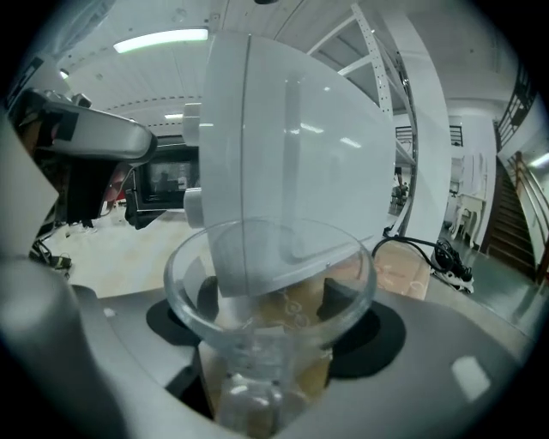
What's the spatial distance between the surface at (176, 145) and the surface at (193, 147), in cm? Return JSON. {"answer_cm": 6.5}
camera to the surface at (193, 147) distance pls
In cm, please. Return JSON. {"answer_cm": 38.3}
depth from camera for the surface at (188, 176)
In cm, please. Return JSON. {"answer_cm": 41.4}
i need the depth for the surface at (176, 237)
In cm, please. Return JSON. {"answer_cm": 25.7}
For this image, determine the depth of the surface at (176, 145). In cm, please. Return JSON. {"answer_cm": 36.0}
Depth reading at the surface at (181, 146), in cm? Return JSON. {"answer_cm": 36.7}
Determine the distance from the surface at (158, 182) to the surface at (181, 146). In cm, please. Return JSON. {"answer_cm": 16.0}
Let me know the depth of the surface at (158, 182). In cm, please. Return JSON. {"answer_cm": 38.4}
